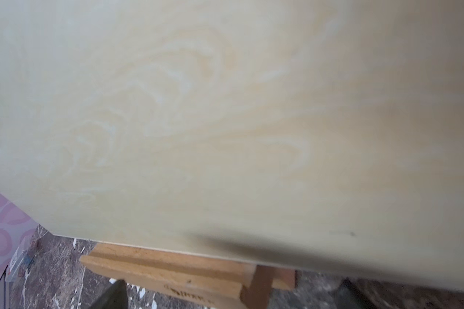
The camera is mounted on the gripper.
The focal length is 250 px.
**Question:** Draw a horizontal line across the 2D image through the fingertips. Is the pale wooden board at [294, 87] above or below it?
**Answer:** Above.

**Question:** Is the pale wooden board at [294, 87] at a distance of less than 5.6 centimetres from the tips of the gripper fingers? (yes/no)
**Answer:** No.

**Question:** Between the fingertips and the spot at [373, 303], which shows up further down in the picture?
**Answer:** The spot at [373, 303].

